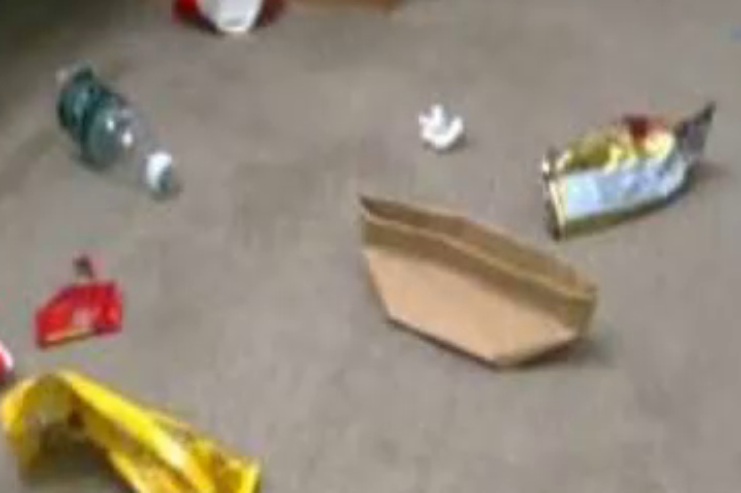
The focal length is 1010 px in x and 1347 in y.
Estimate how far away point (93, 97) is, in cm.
103.8
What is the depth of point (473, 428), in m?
0.723
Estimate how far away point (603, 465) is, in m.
0.687
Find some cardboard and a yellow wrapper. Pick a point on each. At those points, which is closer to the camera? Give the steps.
Cardboard: at (479, 291), depth ≈ 80.9 cm
Yellow wrapper: at (199, 487), depth ≈ 66.2 cm
Compare the depths: 66.2 < 80.9
Closer to the camera: yellow wrapper
